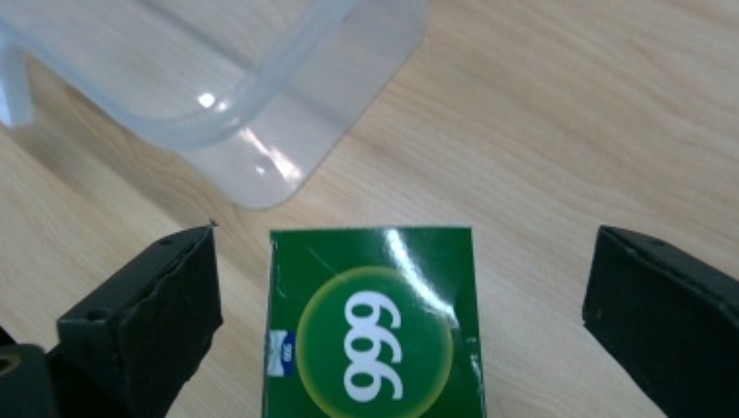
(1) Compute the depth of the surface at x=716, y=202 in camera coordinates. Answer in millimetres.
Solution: 229 millimetres
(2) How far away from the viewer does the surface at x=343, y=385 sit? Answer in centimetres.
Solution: 14.0 centimetres
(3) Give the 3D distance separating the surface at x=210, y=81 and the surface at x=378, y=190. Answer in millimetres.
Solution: 136 millimetres
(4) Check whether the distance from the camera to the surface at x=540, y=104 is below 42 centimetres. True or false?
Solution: true
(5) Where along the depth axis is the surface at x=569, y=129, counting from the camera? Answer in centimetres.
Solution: 24.9 centimetres
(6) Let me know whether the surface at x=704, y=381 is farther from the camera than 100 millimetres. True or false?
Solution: false
